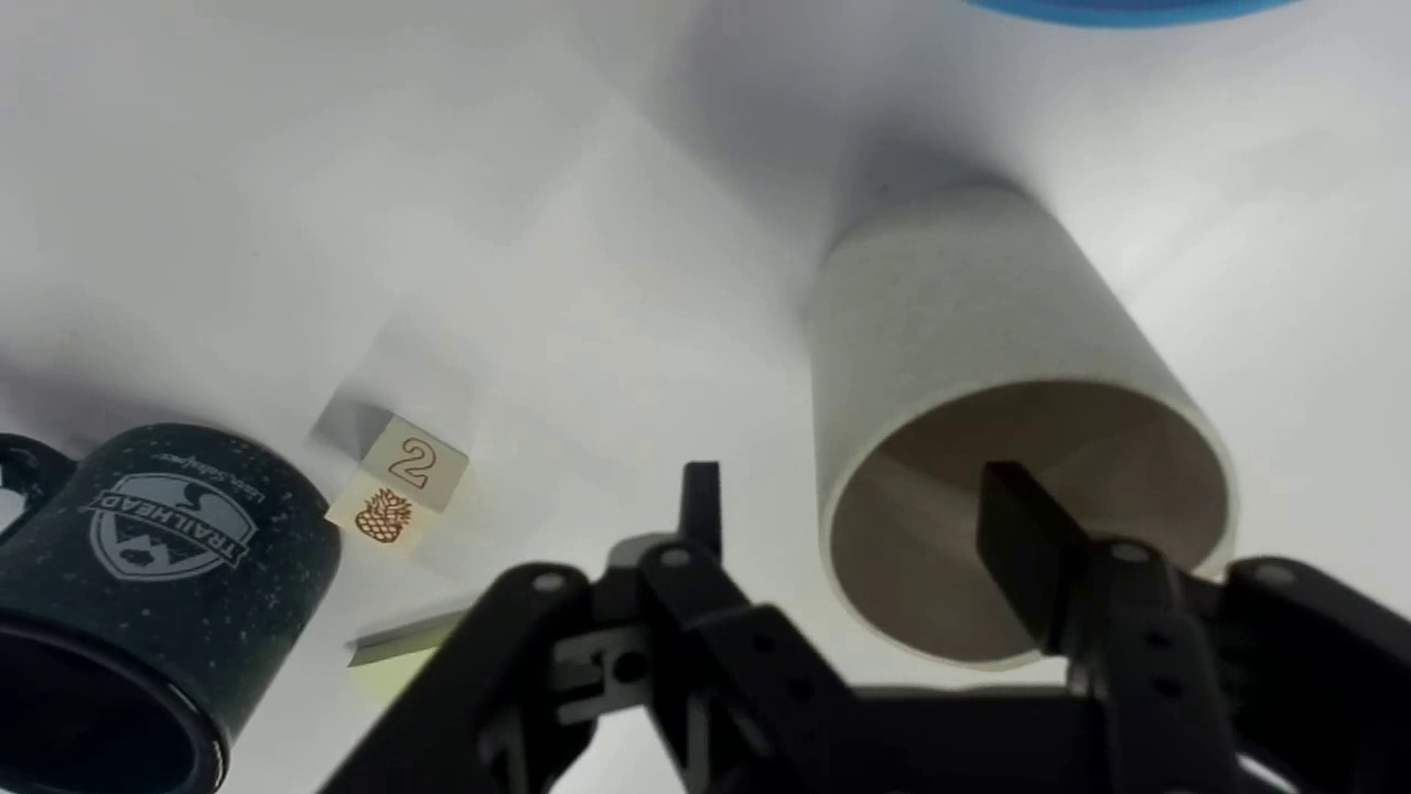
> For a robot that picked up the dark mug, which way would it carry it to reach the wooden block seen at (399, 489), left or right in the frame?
Right.
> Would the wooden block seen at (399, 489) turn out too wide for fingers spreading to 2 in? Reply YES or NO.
NO.
